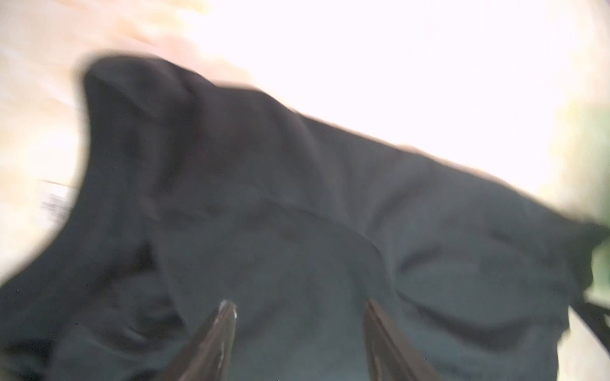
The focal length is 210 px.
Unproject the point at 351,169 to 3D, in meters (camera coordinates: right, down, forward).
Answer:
(0.051, -0.019, 0.204)

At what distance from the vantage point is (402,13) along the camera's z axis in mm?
202

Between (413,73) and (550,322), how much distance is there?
438 millimetres

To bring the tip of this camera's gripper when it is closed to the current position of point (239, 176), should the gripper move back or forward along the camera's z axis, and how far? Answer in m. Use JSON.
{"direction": "forward", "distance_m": 0.080}

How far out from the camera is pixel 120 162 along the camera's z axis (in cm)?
15.2

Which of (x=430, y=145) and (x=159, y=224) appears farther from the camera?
(x=430, y=145)

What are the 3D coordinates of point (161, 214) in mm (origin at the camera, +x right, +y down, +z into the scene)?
(-103, 18, 161)

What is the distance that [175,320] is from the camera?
176 millimetres

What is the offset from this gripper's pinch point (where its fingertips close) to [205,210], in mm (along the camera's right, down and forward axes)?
(-73, -36, 75)

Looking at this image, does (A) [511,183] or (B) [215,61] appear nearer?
(B) [215,61]

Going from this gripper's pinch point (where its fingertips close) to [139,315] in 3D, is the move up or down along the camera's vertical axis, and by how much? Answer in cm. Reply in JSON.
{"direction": "down", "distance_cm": 4.1}

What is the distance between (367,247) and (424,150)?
11.5cm

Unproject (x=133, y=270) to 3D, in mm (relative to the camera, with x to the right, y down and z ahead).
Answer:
(-125, 58, 163)

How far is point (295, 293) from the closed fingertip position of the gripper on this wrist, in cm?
10.7

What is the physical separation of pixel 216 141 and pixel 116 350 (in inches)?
6.75

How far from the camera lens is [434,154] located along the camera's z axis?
0.762 ft

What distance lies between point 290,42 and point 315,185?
4.49 inches

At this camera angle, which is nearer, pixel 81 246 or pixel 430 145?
pixel 81 246

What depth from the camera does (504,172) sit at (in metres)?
0.27

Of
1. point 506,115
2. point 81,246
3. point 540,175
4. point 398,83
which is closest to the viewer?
point 81,246

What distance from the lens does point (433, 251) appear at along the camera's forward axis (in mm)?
247

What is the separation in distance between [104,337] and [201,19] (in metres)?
0.24

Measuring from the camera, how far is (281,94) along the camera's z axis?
178 millimetres

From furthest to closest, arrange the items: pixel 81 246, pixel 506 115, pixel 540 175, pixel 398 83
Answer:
pixel 540 175, pixel 506 115, pixel 398 83, pixel 81 246

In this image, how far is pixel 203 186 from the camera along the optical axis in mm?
167

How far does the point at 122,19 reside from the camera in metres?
0.14

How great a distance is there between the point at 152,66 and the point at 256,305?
0.630ft
